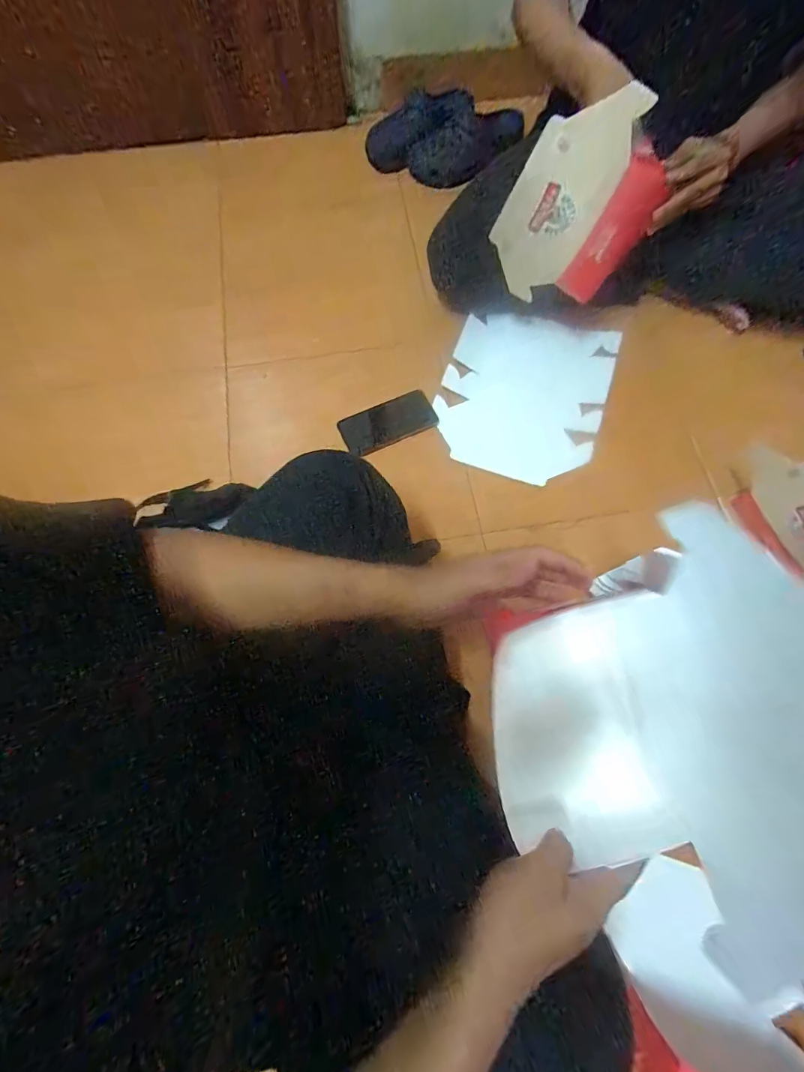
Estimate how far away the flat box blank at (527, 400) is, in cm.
79.3
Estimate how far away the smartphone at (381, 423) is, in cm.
77.9
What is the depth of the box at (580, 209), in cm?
65.9
